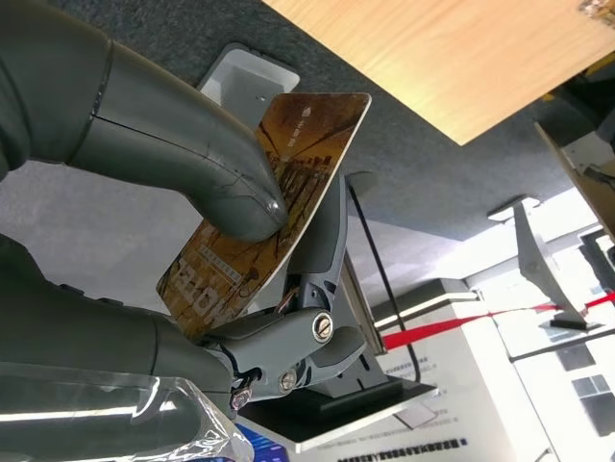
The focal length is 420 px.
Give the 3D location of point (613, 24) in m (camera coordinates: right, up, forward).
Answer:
(0.297, 0.201, 0.426)

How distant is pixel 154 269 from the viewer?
2.646 m

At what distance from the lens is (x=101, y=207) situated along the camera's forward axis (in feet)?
5.980

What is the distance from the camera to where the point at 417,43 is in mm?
358

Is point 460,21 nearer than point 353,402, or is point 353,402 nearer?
point 460,21

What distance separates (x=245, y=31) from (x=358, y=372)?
100.2 cm

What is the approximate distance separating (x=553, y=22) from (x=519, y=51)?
0.033 m

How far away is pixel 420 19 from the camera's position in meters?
0.335

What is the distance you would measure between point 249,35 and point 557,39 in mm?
993

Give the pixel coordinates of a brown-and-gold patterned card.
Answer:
[308, 143]

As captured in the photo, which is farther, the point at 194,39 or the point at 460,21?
the point at 194,39

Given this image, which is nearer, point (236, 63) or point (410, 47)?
point (410, 47)

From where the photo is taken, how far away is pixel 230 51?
1.235 meters

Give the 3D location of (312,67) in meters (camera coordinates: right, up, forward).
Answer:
(0.016, 0.563, 1.441)

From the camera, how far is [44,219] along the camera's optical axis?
176.1cm

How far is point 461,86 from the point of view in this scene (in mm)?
433

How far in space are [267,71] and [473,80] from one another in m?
1.043

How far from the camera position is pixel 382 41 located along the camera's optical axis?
343 millimetres
